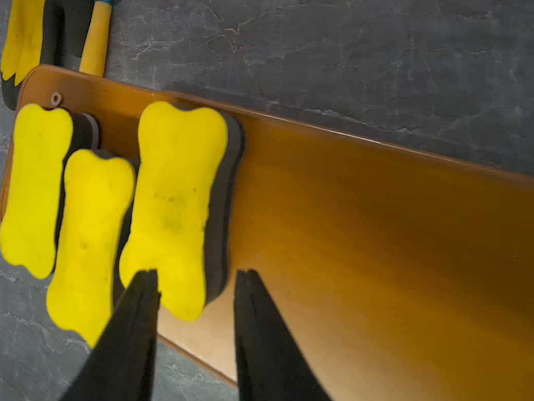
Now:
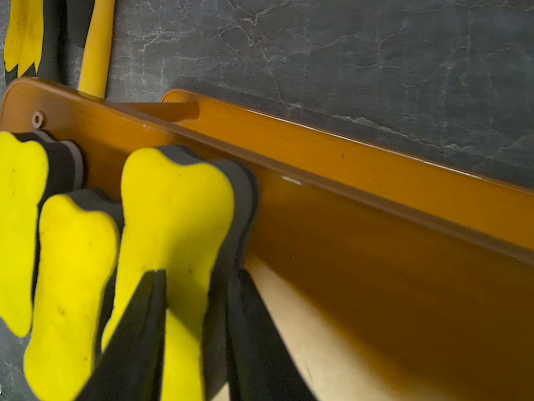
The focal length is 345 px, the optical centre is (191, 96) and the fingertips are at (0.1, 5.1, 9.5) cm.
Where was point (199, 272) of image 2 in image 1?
[202, 189]
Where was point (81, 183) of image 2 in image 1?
[97, 146]
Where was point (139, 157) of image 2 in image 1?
[153, 108]
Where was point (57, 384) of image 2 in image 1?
[78, 309]
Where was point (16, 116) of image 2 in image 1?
[36, 98]
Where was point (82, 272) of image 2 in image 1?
[103, 208]
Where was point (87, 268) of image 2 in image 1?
[108, 204]
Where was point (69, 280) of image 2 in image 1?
[91, 217]
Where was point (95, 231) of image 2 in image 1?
[115, 172]
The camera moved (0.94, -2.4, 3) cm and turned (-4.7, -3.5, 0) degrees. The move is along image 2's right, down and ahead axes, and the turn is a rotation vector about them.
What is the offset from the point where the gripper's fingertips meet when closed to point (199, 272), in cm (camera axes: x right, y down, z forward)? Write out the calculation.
Match in image 1: (202, 189)
Lens distortion: small
Corrected for the turn = (202, 189) rotated by (4.7, 3.5, 0) degrees = (223, 160)
Parallax in y = 160 − 272 = -112 px
Pixels from centre = 160 − 96 = 64 px
Depth = (focal length × move down − pixels from centre × move ahead) / parallax = (345 × (-2.4) − 64 × 3) / (-112) = (-828 − 192) / (-112) = -1020 / (-112) = 9.1 cm
Right of the camera ≈ 0.2 cm
Down from the camera ≈ 4.3 cm
From the fingertips = (right, down, depth) − fingertips = (0.2, 4.3, 9.1) − (0.1, 5.1, 9.5) = (0.1, -0.8, -0.4) cm
Between the fingers? yes
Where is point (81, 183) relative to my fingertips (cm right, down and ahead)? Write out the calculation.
Match in image 1: (97, 146)
Lens distortion: small
Corrected for the turn = (97, 146) rotated by (4.7, 3.5, 0) degrees = (120, 117)
Parallax in y = 117 − 183 = -66 px
Pixels from centre = 117 − 96 = 21 px
Depth = (focal length × move down − pixels from centre × move ahead) / parallax = (345 × (-2.4) − 21 × 3) / (-66) = (-828 − 63) / (-66) = -891 / (-66) = 13.5 cm
Right of the camera ≈ -4.3 cm
Down from the camera ≈ 3.2 cm
From the fingertips = (right, down, depth) − fingertips = (-4.3, 3.2, 13.5) − (0.1, 5.1, 9.5) = (-4.4, -1.9, 4.0) cm
Between the fingers? no
